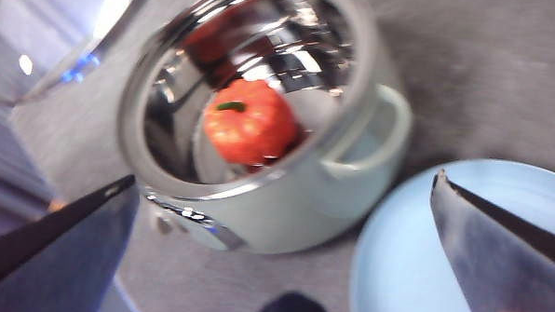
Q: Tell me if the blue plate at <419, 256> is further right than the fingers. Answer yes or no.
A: Yes
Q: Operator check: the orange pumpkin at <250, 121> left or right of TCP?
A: Left
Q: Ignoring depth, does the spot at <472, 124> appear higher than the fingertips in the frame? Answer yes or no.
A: Yes
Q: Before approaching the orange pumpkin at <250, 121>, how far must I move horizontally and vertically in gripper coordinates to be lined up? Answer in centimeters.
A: Left 3.0 centimeters, then down 6.7 centimeters
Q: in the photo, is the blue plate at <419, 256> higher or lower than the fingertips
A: Lower
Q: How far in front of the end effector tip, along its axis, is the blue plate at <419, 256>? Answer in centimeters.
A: Approximately 14.9 centimeters
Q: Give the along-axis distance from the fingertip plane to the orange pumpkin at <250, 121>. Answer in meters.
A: Approximately 0.206 meters
